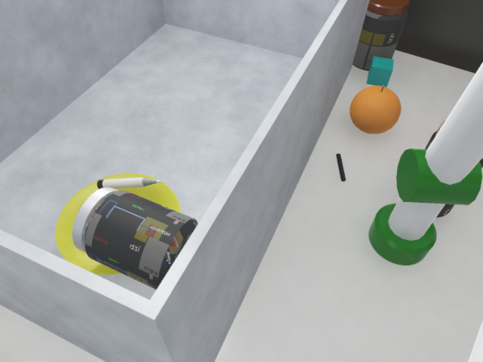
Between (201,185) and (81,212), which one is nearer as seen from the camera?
(81,212)

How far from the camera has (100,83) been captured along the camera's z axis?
26.11 inches

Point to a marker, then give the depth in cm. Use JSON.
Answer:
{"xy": [126, 182], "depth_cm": 47.3}

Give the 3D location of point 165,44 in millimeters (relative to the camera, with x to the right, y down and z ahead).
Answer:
(-148, -266, 747)

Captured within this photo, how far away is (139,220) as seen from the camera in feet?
1.19

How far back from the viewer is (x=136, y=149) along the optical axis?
0.56 metres

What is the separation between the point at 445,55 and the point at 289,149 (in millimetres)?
558

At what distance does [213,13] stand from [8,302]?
59.8cm

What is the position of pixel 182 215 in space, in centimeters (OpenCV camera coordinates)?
(-5.9, 3.4, 38.2)

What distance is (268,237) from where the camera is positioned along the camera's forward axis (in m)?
0.44

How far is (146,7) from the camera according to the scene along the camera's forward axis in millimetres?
724

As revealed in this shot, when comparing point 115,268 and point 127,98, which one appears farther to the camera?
point 127,98

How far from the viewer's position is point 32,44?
52.5cm

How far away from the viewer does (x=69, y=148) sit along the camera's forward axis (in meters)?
0.56

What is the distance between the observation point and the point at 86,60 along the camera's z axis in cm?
62.7

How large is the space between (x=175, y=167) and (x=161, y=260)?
0.698 ft

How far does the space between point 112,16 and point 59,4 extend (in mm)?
118
